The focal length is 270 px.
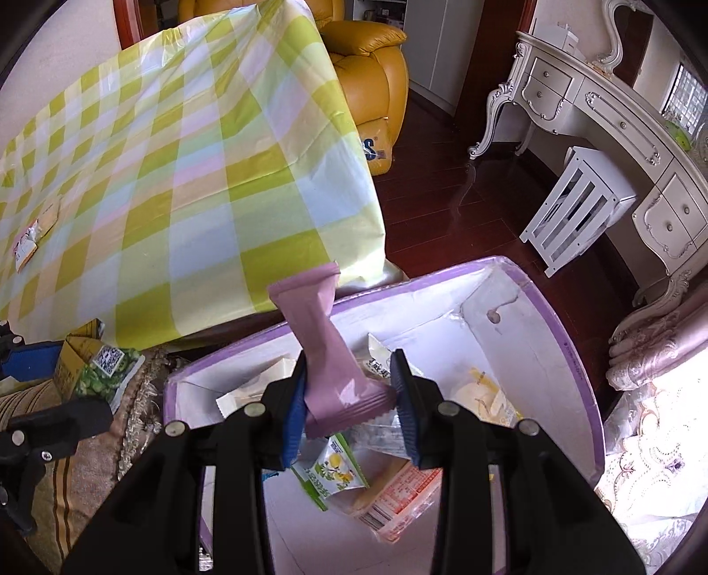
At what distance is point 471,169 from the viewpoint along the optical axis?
4.013 ft

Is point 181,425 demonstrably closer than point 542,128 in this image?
Yes

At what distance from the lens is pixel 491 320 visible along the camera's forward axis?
0.271 m

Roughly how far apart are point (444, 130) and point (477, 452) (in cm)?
177.7

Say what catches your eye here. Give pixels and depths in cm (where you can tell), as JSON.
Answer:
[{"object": "pink snack packet", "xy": [325, 350], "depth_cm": 10.5}, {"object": "yellow armchair", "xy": [376, 67], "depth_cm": 74.0}, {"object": "purple-rimmed white box", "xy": [549, 319], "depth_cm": 19.5}, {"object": "green checked cloth", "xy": [190, 186], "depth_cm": 21.0}, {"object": "ornate white dresser", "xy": [620, 120]}, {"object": "white stool", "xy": [580, 204], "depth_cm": 68.8}]

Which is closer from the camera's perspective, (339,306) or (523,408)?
(339,306)

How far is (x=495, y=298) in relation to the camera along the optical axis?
252mm

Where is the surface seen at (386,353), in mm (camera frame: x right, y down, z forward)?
(32, 58, 250)

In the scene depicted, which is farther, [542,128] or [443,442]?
[542,128]

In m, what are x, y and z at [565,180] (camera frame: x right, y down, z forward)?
(0.743, -0.388, 0.681)

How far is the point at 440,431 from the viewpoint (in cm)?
7.2

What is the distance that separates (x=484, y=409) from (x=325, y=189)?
24.0cm

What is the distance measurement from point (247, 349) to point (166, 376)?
83mm

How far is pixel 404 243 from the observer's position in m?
0.958

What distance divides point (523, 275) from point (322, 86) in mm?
238

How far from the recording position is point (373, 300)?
0.203 metres

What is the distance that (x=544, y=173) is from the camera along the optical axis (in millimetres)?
1238

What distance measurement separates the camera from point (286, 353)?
0.713ft
